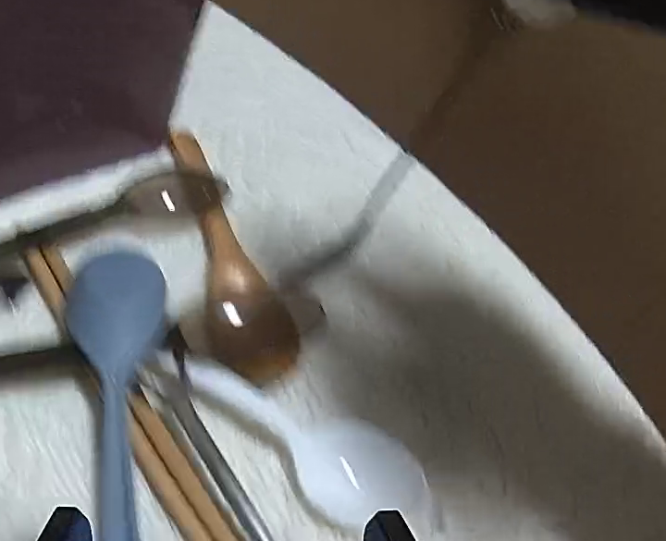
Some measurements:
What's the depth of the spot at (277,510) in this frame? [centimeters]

15.9 centimeters.

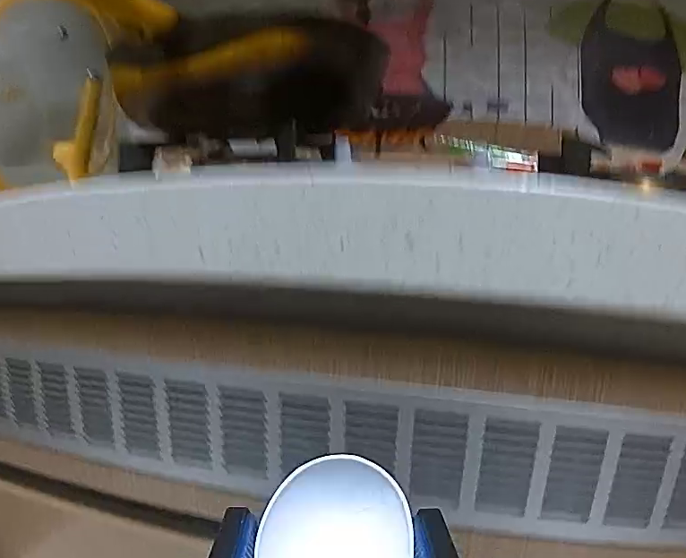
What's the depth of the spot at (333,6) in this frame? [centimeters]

81.5 centimeters.

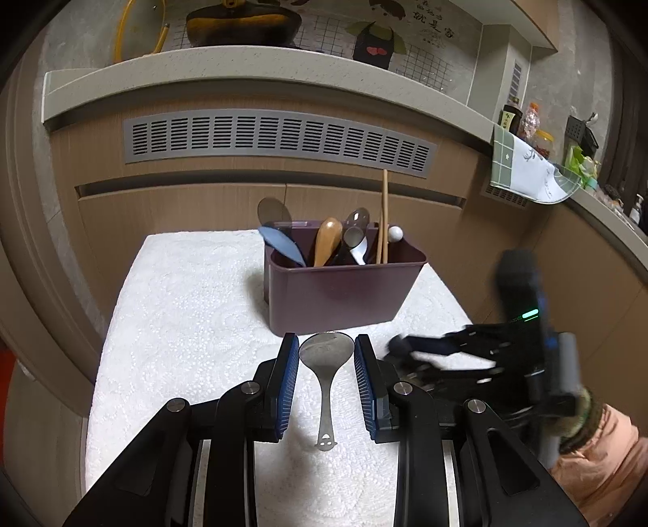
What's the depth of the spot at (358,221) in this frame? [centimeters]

28.5 centimeters.

